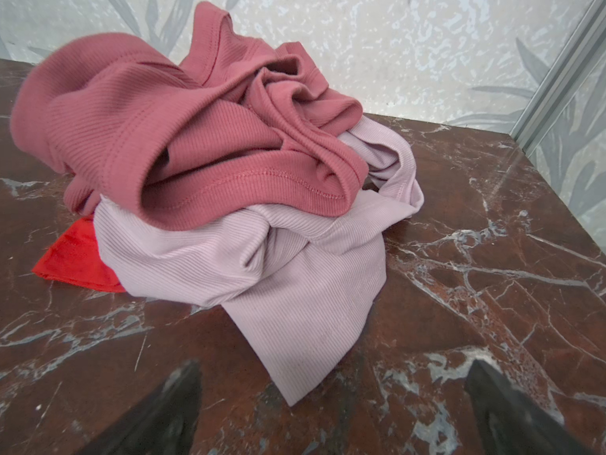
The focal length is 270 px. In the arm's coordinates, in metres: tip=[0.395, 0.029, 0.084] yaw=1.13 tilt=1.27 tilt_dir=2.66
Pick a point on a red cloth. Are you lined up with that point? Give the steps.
Red cloth: at (70, 262)
Going straight down, the gripper lands at: (311, 422)
Error right in the image ≈ -0.169 m
Error up in the image ≈ 0.079 m
Image right, in the arm's axes = (cos(yaw), sin(yaw)) = (cos(1.13), sin(1.13)) = (0.427, 0.904)
Image up, in the arm's axes = (-sin(yaw), cos(yaw)) = (-0.904, 0.427)
Move = error right × image right + error up × image up = -0.169 × (0.427, 0.904) + 0.079 × (-0.904, 0.427) = (-0.144, -0.119) m
New position = tip + move = (0.395, 0.029) + (-0.144, -0.119) = (0.251, -0.090) m
Distance to move = √((-0.144)² + (-0.119)²) = 0.187 m
Lined up (within 0.02 m)? 0.187 ≥ 0.02, so no
